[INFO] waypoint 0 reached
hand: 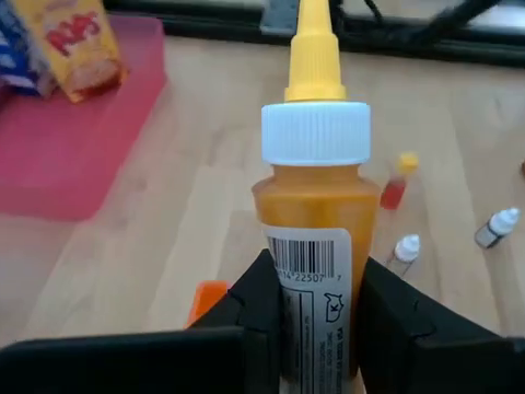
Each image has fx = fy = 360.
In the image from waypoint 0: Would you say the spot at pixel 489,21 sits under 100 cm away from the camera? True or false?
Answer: True
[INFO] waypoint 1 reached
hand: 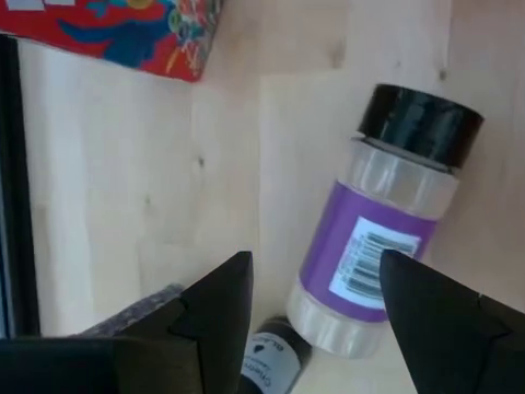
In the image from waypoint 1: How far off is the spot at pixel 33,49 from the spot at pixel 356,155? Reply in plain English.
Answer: The direct distance between the spot at pixel 356,155 and the spot at pixel 33,49 works out to 26.7 cm.
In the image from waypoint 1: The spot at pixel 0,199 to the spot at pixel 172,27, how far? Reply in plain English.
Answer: The direct distance between the spot at pixel 0,199 and the spot at pixel 172,27 works out to 21.1 cm.
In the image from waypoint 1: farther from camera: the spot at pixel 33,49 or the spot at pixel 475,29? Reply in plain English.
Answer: Of the spot at pixel 33,49 and the spot at pixel 475,29, the one sitting further away is the spot at pixel 33,49.
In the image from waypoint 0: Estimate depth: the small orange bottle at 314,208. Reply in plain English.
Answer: The small orange bottle at 314,208 sits 7.8 cm from the camera.
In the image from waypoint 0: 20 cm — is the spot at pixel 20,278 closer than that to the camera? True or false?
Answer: False
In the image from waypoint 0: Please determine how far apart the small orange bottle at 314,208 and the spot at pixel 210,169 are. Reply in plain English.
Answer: Measured in 3D, the distance from the small orange bottle at 314,208 to the spot at pixel 210,169 is 30.5 cm.
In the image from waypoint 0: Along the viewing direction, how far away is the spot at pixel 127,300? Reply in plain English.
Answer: Looking through the camera, the spot at pixel 127,300 is about 29.4 cm away.
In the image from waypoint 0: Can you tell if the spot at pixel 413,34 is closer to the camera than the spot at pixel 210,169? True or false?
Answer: False
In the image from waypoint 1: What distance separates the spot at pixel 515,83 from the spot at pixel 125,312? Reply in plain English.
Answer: The segment joining the spot at pixel 515,83 and the spot at pixel 125,312 has a length of 22.4 cm.
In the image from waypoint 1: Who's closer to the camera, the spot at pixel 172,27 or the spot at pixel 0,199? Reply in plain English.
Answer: Of the spot at pixel 172,27 and the spot at pixel 0,199, nearest the camera position is the spot at pixel 172,27.
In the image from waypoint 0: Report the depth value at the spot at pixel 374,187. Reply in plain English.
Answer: The distance from the camera to the spot at pixel 374,187 comes out to 8.5 cm.
